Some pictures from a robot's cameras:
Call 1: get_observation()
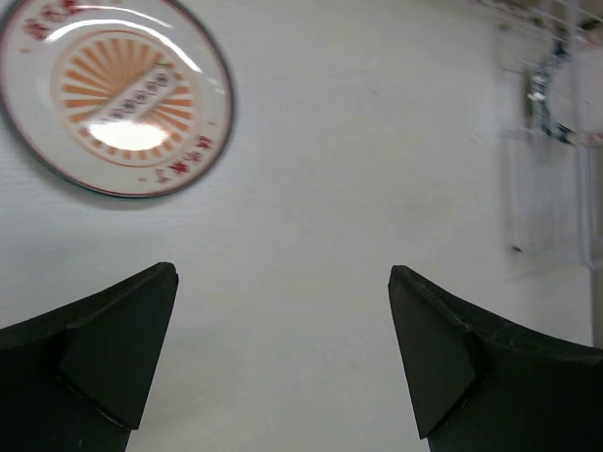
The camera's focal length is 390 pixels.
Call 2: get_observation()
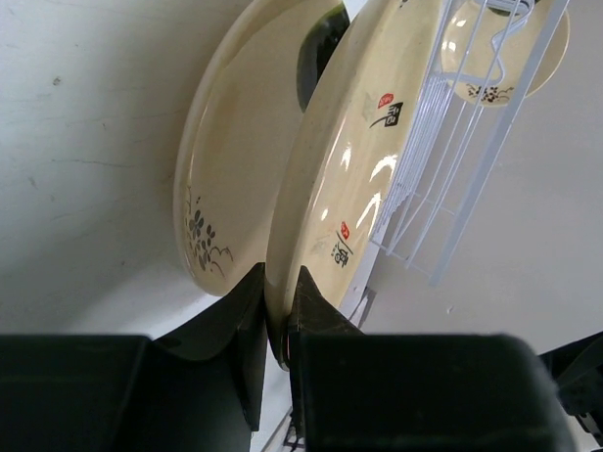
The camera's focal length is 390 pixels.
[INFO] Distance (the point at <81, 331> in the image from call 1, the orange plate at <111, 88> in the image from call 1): 11.2 inches.
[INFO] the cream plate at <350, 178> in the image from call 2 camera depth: 7.9 inches.
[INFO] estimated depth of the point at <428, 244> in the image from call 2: 33.8 inches.
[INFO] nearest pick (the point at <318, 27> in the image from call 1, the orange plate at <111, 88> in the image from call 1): The orange plate at <111, 88> in the image from call 1.
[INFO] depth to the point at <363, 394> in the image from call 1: 18.2 inches.
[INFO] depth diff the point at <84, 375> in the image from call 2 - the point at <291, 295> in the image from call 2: -3.1 inches.
